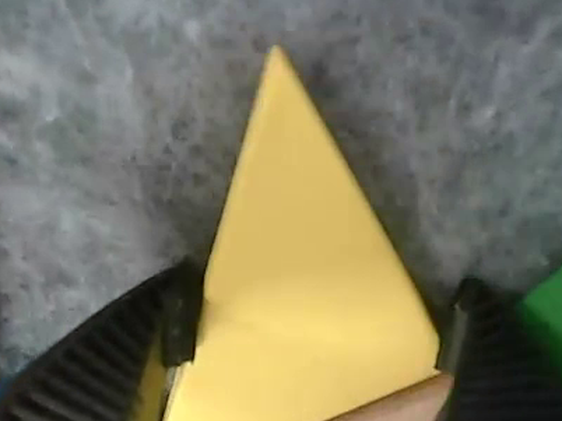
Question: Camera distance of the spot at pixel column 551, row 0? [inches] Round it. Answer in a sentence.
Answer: The camera is separated from the spot at pixel column 551, row 0 by 4 in.

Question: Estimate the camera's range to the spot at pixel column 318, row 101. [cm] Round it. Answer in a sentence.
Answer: The spot at pixel column 318, row 101 lies at roughly 10 cm from the camera.

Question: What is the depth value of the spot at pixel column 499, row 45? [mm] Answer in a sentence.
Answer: The spot at pixel column 499, row 45 appears at a camera distance of 94 mm.

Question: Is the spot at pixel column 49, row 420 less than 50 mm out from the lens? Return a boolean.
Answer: False

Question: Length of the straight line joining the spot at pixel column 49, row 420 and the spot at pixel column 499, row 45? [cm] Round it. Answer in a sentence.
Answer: The Euclidean distance from the spot at pixel column 49, row 420 to the spot at pixel column 499, row 45 measures 8 cm.

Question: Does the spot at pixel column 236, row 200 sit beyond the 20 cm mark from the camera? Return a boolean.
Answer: False

